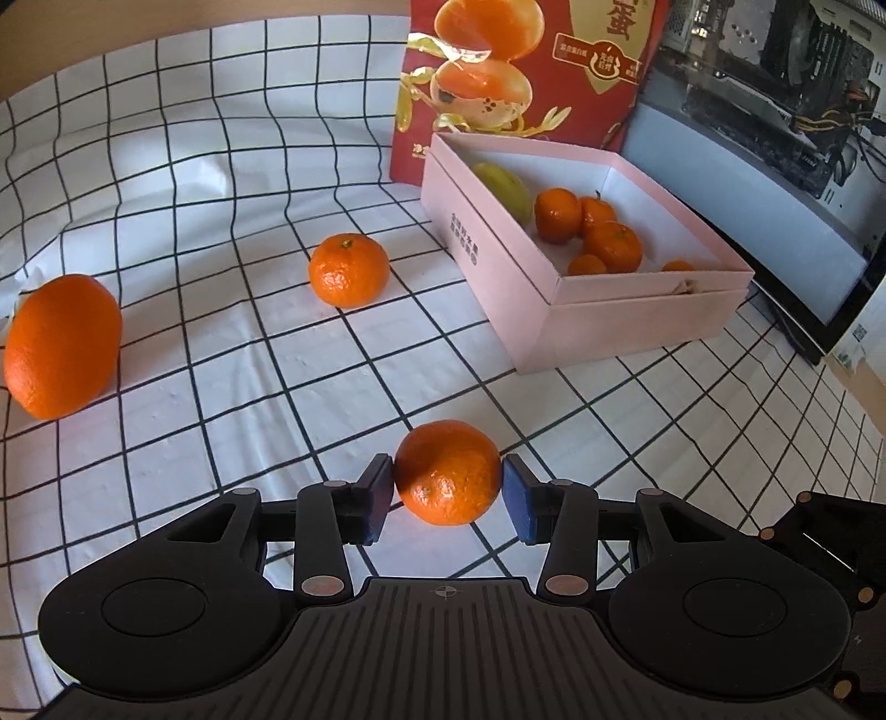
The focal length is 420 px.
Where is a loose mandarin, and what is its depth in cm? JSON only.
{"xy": [350, 271], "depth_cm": 21.8}
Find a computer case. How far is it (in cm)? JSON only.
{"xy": [776, 183], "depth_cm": 27.4}
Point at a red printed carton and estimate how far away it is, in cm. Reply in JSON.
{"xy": [527, 72], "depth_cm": 27.9}
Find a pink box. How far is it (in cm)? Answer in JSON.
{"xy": [635, 310], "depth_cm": 21.7}
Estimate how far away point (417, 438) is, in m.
0.137
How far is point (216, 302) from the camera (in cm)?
23.1
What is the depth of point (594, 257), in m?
0.272
